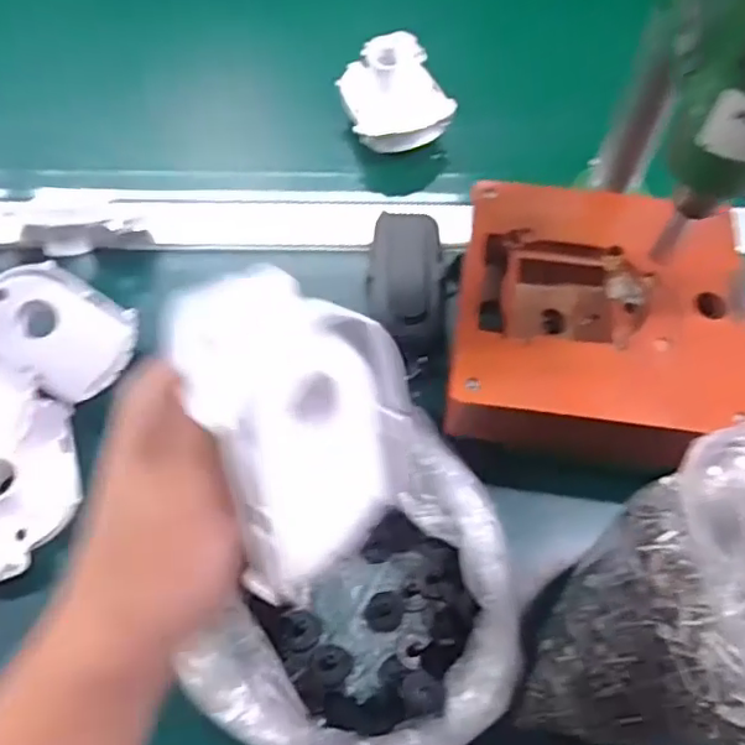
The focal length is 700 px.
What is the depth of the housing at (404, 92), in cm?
52.0
